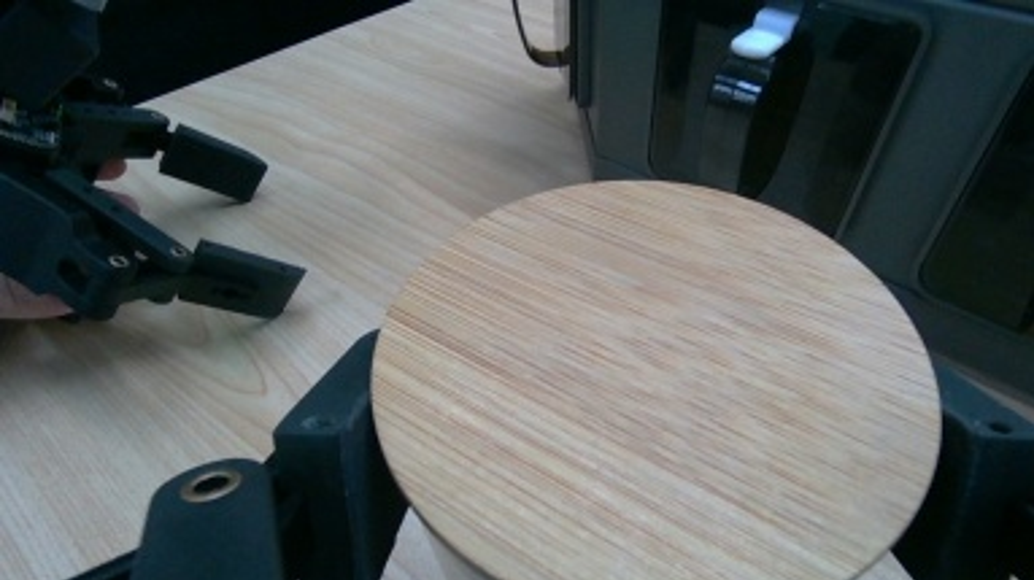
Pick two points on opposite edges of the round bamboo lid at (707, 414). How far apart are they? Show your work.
Real size ≈ 6.5 cm
Opposite edges: (373, 414), (938, 414)
Size in the image = 938 - 373 = 565 px
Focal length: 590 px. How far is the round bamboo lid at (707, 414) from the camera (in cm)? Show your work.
Depth = focal length × real size / size in the image = 590 × 6.5 / 565 = 6.8 cm
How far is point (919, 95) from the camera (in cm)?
14.7
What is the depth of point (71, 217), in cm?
15.0
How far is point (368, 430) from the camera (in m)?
0.073
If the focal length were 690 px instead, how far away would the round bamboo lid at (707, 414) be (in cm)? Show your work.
Depth = focal length × real size / size in the image = 690 × 6.5 / 565 = 7.9 cm
